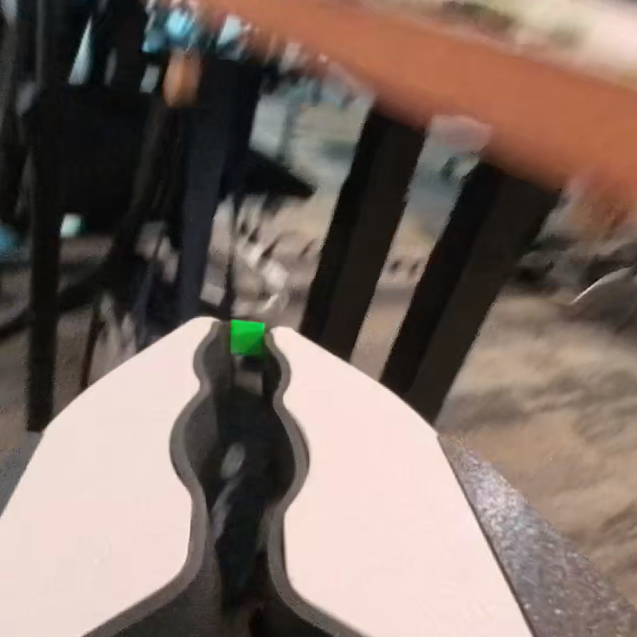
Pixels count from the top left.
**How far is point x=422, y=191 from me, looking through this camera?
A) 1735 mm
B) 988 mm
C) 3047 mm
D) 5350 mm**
C

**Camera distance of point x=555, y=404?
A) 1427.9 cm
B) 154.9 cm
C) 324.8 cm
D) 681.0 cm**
B

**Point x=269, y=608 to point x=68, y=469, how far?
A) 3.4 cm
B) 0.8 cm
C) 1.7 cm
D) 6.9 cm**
A

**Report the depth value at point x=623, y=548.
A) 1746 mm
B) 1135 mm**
B

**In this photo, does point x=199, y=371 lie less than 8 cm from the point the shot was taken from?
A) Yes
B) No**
B

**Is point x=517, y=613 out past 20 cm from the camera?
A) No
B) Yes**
A

